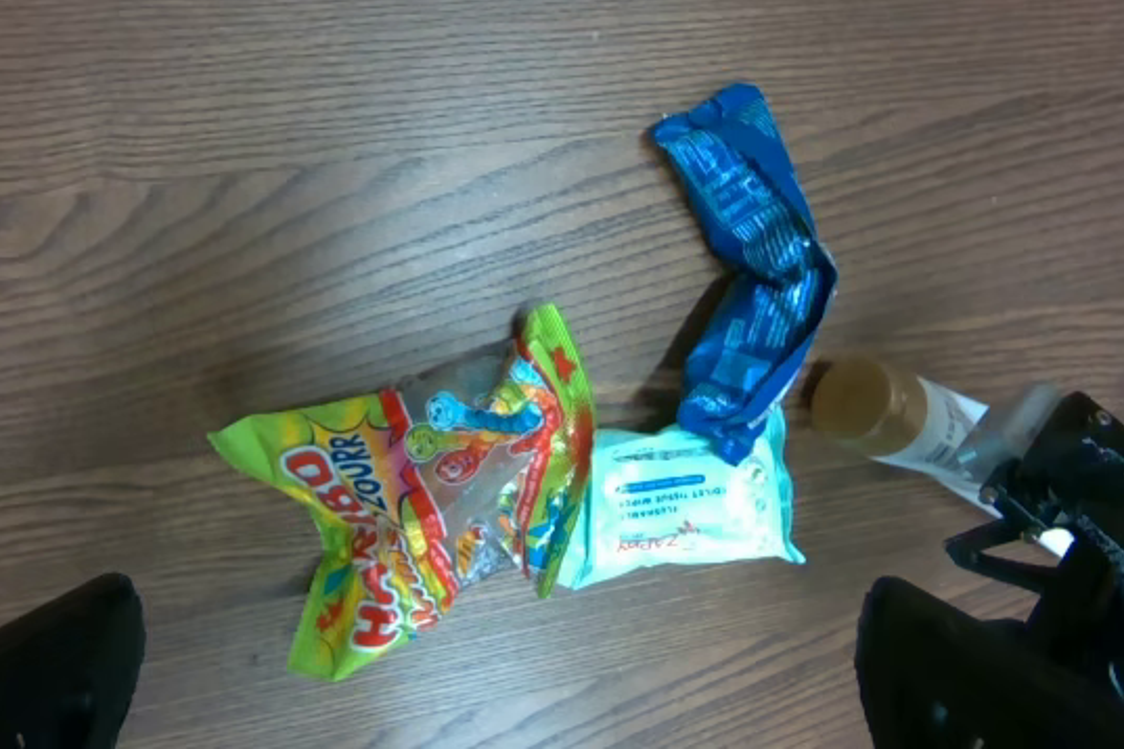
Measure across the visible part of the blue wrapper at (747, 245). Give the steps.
Physical span ≈ 16.4 cm
Edge pixels: (733, 87), (764, 422)
Apparent span = √((764 - 733)² + (422 - 87)²) = 336 px
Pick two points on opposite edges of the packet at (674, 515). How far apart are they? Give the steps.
Physical span ≈ 6.6 cm
Edge pixels: (665, 430), (680, 563)
Apparent span = √((680 - 665)² + (563 - 430)²) = 134 px
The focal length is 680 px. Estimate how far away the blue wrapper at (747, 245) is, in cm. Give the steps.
Depth = focal length × physical span / apparent span = 680 × 16.4 / 336 = 33.2 cm
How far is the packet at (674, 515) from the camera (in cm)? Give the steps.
Depth = focal length × physical span / apparent span = 680 × 6.6 / 134 = 33.5 cm
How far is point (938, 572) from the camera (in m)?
0.407
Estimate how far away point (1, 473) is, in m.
0.301
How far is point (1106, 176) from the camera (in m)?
0.393
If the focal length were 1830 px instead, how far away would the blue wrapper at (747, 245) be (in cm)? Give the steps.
Depth = focal length × physical span / apparent span = 1830 × 16.4 / 336 = 89.3 cm
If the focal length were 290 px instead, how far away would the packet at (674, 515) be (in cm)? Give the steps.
Depth = focal length × physical span / apparent span = 290 × 6.6 / 134 = 14.3 cm
